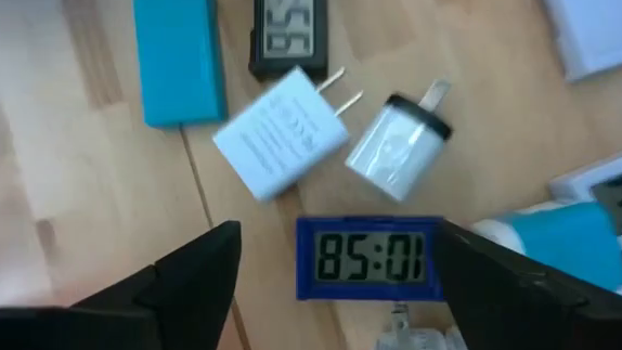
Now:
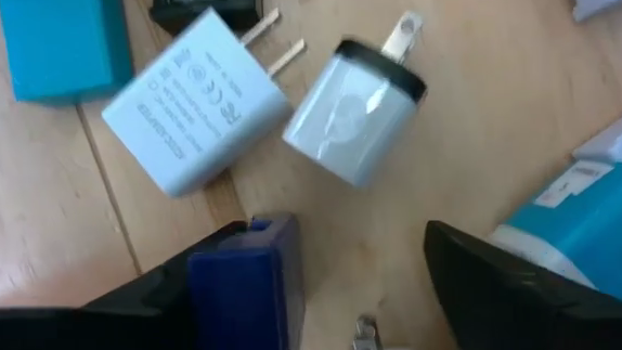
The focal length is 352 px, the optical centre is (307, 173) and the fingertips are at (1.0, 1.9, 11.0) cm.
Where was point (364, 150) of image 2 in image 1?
[404, 173]
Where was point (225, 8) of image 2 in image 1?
[306, 65]
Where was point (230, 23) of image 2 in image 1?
[311, 78]
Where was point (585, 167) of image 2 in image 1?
[561, 201]
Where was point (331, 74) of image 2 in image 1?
[383, 119]
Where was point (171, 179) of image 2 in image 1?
[263, 189]
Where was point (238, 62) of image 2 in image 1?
[316, 106]
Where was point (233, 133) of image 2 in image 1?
[310, 157]
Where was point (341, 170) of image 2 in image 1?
[388, 187]
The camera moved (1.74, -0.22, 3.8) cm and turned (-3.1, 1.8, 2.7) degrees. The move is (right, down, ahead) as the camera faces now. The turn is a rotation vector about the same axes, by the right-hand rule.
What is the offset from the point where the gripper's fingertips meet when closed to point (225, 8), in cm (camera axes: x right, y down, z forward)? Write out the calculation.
In image 1: (306, 65)
Lens distortion: small
With the camera's turn undone = (306, 65) rotated by (3.1, -1.8, -2.7) degrees = (289, 44)
Disparity in x = 289 - 225 = 64 px
Pixels from centre = 289 - 307 = -18 px
Depth = (focal length × move right - pixels from centre × move ahead) / disparity = (352 × 1.74 - (-18) × 3.8) / 64 = (612.48 - (-68.4)) / 64 = 680.88 / 64 = 10.6 cm
Right of the camera = (x - centre x) × depth / focal length = (225 - 307) × 10.6 / 352 = -2.5 cm
Down from the camera = (y - centre y) × depth / focal length = (8 - 173) × 10.6 / 352 = -5.0 cm
Offset = (right, down, depth) - fingertips = (-2.5, -5.0, 10.6) - (1.0, 1.9, 11.0) = (-3.5, -6.9, -0.4) cm
Between the fingers? no
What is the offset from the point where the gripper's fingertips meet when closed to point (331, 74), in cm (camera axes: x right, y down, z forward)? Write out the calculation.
In image 1: (383, 119)
Lens distortion: small
With the camera's turn undone = (383, 119) rotated by (3.1, -1.8, -2.7) degrees = (369, 96)
Disparity in x = 369 - 331 = 38 px
Pixels from centre = 369 - 307 = 62 px
Depth = (focal length × move right - pixels from centre × move ahead) / disparity = (352 × 1.74 - 62 × 3.8) / 38 = (612.48 - 235.6) / 38 = 376.88 / 38 = 9.9 cm
Right of the camera = (x - centre x) × depth / focal length = (331 - 307) × 9.9 / 352 = 0.7 cm
Down from the camera = (y - centre y) × depth / focal length = (74 - 173) × 9.9 / 352 = -2.8 cm
Offset = (right, down, depth) - fingertips = (0.7, -2.8, 9.9) - (1.0, 1.9, 11.0) = (-0.3, -4.7, -1.1) cm
Between the fingers? no
